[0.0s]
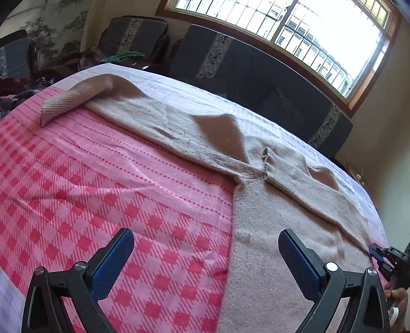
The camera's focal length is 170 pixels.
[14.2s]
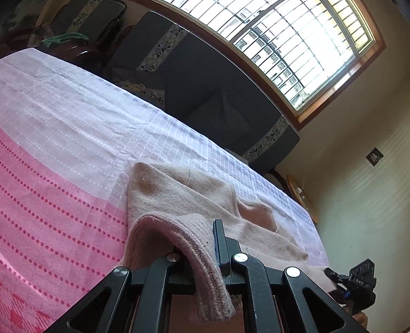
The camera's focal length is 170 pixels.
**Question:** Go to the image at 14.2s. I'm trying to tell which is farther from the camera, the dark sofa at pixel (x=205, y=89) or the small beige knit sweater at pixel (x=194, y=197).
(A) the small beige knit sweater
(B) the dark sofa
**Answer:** (B) the dark sofa

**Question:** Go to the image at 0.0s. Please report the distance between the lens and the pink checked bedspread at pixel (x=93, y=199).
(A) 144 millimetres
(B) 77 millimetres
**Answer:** (A) 144 millimetres

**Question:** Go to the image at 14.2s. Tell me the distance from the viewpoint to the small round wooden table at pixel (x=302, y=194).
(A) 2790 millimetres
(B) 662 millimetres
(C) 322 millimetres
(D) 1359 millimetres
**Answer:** (D) 1359 millimetres

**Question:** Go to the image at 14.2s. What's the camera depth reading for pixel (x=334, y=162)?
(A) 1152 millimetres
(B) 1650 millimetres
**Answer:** (B) 1650 millimetres

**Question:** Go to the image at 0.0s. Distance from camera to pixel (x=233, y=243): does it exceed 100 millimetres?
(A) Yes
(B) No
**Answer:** (A) Yes

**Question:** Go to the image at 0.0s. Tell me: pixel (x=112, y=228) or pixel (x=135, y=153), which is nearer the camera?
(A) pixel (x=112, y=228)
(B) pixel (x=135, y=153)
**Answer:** (A) pixel (x=112, y=228)

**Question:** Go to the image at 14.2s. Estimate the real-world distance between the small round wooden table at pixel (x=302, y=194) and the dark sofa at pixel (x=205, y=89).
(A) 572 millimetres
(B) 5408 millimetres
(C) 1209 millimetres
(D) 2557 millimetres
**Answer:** (C) 1209 millimetres

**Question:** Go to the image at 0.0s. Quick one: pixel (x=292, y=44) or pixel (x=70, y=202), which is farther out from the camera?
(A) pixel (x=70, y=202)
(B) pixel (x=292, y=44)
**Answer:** (B) pixel (x=292, y=44)

